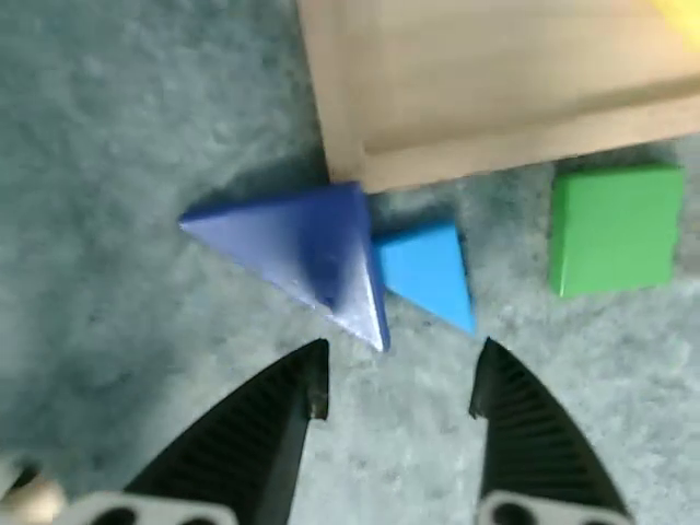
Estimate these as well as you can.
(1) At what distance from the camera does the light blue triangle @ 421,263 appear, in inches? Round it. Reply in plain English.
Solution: The light blue triangle @ 421,263 sits 6 inches from the camera.
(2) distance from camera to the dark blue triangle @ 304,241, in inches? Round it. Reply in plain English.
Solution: The distance from the camera to the dark blue triangle @ 304,241 comes out to 5 inches.
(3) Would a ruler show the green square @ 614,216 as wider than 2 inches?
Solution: no
